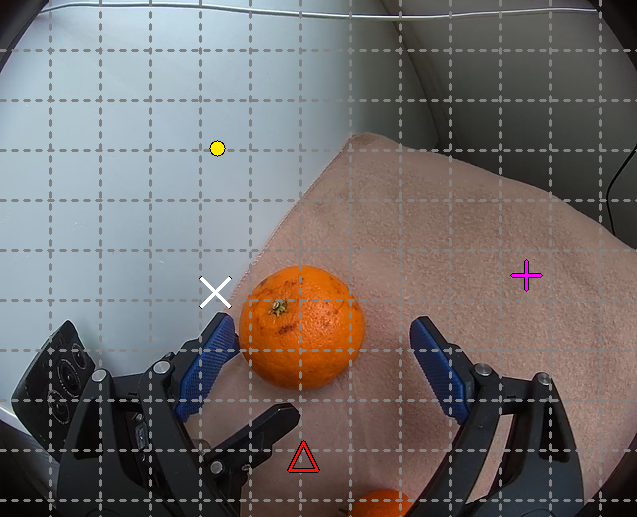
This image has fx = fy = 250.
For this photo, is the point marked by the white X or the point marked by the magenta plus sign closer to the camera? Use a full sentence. Of the point marked by the white X and the point marked by the magenta plus sign, the shallower in depth is the point marked by the magenta plus sign.
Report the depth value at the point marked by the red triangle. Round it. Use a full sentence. The camera is separated from the point marked by the red triangle by 12 cm.
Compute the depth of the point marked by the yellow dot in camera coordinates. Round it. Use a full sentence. From where the picture was taken, the point marked by the yellow dot is about 15 cm away.
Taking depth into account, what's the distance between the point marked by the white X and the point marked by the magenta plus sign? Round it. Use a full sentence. The real-world distance between the point marked by the white X and the point marked by the magenta plus sign is approximately 23 cm.
